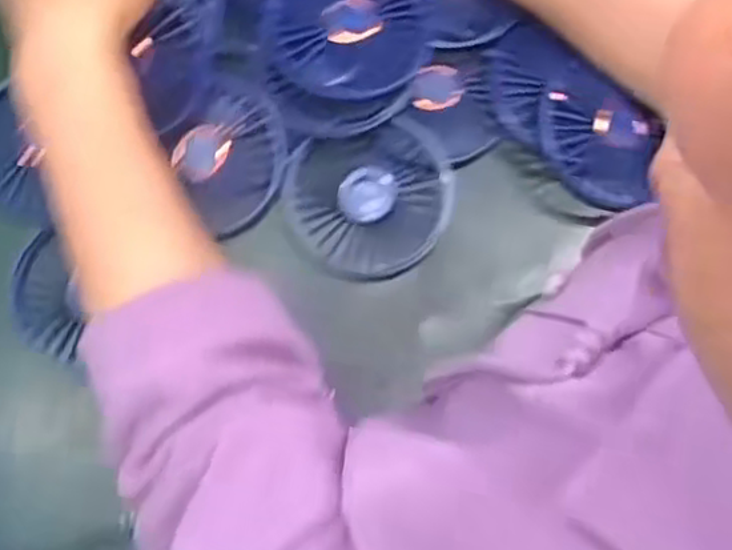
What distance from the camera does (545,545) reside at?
0.739ft

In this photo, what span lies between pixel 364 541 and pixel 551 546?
5.4cm

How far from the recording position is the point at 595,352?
0.30m

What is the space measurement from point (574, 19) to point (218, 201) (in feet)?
0.71

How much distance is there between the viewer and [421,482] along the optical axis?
26.8cm

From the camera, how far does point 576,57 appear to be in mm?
500

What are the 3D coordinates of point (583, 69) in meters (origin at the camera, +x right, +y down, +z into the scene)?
(0.119, -0.114, 0.501)

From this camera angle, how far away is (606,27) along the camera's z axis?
18.93 inches

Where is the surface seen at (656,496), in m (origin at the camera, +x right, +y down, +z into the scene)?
(0.069, 0.052, 0.228)

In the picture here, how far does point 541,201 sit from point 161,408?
254mm

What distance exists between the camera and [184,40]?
447mm

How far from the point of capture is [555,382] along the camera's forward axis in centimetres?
29.8

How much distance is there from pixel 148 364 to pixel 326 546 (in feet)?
0.43

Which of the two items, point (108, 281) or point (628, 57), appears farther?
point (628, 57)

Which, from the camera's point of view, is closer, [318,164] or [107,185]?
[107,185]

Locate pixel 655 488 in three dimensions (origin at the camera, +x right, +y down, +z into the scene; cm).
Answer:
(6.9, 5.1, 23.0)

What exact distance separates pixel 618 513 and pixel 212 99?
0.33 m

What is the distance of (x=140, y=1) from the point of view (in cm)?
40.6

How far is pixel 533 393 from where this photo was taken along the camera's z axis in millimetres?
300

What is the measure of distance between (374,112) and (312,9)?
6.8 centimetres

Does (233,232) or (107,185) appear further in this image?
(233,232)
